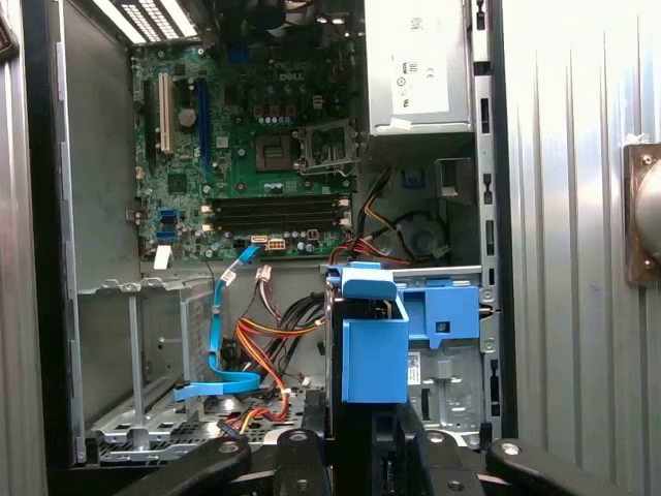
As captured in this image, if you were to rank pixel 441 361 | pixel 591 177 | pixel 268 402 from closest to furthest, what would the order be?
pixel 441 361 < pixel 268 402 < pixel 591 177

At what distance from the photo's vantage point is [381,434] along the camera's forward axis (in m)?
0.127

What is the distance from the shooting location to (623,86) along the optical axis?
470 mm

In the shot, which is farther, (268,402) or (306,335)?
(306,335)

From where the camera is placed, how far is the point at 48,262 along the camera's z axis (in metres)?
0.303

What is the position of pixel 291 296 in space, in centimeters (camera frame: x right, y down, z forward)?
(-4.5, 4.9, 47.0)

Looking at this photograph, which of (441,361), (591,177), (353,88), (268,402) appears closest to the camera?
(441,361)

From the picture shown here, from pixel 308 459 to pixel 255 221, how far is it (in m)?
0.372

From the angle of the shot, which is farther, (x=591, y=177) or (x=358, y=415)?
(x=591, y=177)

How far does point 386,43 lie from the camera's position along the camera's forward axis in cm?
31.4

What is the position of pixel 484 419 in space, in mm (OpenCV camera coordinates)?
(118, 126, 310)

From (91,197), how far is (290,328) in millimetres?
227

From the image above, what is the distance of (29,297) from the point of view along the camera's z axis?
481 millimetres

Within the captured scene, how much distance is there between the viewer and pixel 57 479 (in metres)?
0.305

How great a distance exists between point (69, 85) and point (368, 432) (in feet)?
1.280

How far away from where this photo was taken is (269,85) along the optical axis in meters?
0.454

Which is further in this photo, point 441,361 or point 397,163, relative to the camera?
point 397,163

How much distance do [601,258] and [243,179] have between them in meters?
0.424

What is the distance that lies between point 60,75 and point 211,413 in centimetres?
31.5

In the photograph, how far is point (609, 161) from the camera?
47.1cm

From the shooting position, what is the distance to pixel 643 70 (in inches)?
18.51

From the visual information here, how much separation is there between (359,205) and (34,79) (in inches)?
12.22

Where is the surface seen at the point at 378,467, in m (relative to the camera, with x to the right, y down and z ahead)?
(0.015, 0.066, 0.126)
